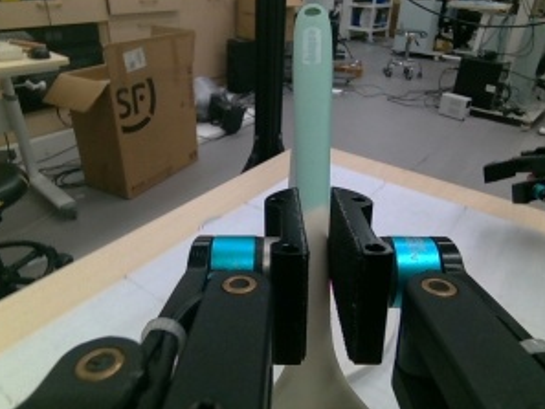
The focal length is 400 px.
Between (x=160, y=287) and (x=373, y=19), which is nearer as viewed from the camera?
(x=160, y=287)

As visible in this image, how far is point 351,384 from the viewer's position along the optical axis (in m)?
0.328

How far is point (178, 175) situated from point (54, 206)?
59.9 centimetres

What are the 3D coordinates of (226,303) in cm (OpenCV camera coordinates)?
(-0.7, 1.6, 6.4)

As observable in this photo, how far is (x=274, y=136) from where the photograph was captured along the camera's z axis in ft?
4.810

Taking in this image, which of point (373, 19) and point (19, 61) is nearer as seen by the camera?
point (19, 61)

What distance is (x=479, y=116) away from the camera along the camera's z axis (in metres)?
3.072

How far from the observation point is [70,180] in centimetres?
198.0

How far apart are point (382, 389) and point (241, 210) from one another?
0.995 feet

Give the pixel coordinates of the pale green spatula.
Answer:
(311, 101)

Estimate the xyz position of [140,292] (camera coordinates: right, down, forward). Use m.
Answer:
(-0.136, 0.091, 0.412)

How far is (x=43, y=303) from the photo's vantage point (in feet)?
1.346

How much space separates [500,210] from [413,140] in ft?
6.996

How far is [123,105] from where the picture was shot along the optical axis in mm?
1664

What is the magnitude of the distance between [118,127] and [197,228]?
1.323 meters

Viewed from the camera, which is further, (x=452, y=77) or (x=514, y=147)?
(x=452, y=77)

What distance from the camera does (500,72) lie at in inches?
112.31

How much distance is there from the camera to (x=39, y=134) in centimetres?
247.0
